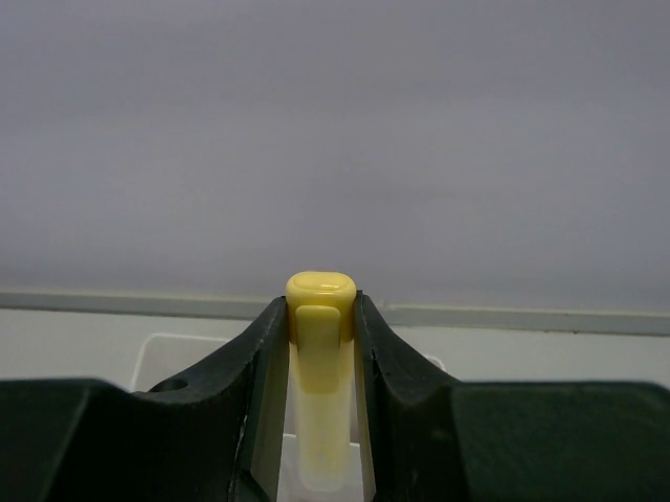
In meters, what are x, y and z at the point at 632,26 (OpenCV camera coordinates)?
(0.186, -0.143, 0.257)

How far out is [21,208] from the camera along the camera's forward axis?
44.2 centimetres

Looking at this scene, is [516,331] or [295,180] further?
[516,331]

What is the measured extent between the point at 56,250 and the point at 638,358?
617 millimetres

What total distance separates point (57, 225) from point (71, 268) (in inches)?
2.71

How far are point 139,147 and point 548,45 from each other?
1.098ft

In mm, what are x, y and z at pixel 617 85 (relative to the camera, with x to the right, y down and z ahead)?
(192, -116, 281)

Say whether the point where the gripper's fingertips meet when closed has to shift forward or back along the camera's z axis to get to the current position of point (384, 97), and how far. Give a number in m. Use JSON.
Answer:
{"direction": "forward", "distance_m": 0.160}

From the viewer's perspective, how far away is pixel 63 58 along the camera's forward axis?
322mm

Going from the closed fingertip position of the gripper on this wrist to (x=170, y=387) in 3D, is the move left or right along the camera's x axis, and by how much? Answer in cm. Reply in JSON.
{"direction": "left", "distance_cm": 2.4}

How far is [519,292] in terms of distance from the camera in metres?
0.422

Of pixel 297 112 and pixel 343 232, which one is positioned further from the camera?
pixel 343 232

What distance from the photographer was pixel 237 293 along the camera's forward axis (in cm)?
48.7

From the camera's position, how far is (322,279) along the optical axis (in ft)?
0.459

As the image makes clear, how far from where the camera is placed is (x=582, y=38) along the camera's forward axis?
265 mm

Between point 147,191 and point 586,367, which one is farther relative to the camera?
point 147,191

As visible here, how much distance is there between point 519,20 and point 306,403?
0.876 feet

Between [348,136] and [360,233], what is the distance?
0.332ft

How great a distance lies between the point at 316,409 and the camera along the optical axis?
155 millimetres

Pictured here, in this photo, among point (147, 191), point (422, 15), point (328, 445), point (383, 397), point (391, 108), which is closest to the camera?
point (383, 397)

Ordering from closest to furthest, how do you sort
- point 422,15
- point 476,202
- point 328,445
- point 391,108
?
point 328,445 < point 422,15 < point 391,108 < point 476,202

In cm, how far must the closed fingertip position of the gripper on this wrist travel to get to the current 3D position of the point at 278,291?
33.0

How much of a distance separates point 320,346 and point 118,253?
410mm

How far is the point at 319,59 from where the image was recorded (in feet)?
0.973

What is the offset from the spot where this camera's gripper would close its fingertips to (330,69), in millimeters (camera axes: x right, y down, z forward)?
(0, -154, 152)

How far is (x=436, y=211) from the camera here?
1.219 feet

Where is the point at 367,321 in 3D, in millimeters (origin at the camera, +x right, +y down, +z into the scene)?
(9, 19, 116)
